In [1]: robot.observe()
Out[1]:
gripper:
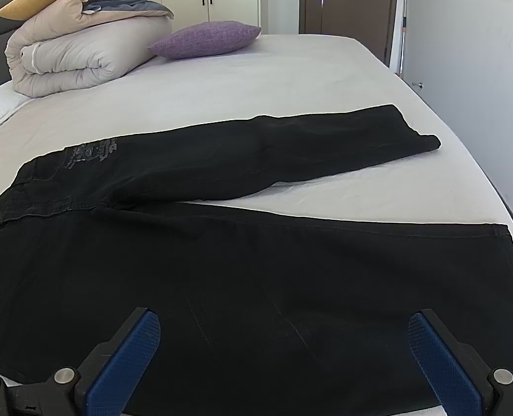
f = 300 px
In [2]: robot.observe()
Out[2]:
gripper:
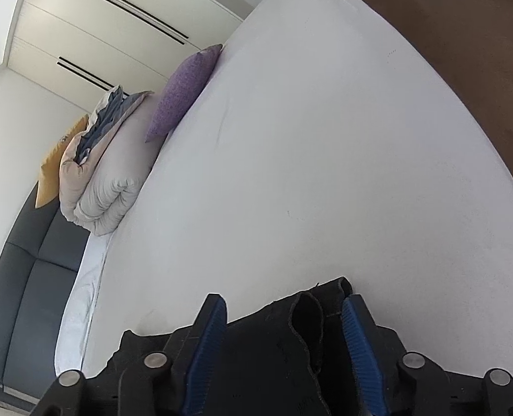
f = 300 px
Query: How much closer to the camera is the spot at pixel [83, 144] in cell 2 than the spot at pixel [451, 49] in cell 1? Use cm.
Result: 37.9 centimetres
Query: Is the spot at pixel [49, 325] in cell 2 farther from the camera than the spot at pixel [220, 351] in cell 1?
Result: Yes
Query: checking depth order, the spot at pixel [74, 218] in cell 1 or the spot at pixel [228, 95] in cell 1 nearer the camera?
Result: The spot at pixel [74, 218] in cell 1
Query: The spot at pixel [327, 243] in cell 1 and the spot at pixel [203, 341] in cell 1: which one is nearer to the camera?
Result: The spot at pixel [203, 341] in cell 1
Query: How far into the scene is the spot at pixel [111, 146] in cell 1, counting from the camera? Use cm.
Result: 55.2 centimetres
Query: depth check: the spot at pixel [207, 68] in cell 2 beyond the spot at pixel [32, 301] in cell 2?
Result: No
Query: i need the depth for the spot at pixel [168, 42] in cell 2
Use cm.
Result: 226.6 centimetres
